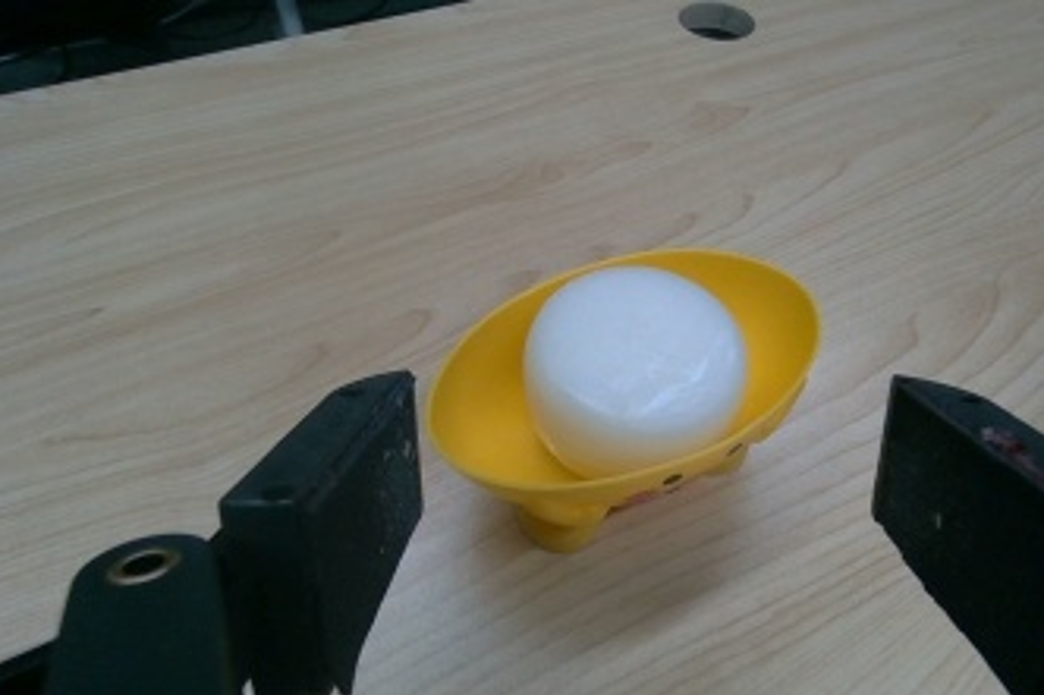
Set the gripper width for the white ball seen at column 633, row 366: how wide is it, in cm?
6 centimeters
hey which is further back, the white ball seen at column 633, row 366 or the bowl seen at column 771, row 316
the bowl
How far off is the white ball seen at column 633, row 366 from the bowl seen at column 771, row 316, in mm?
64 millimeters
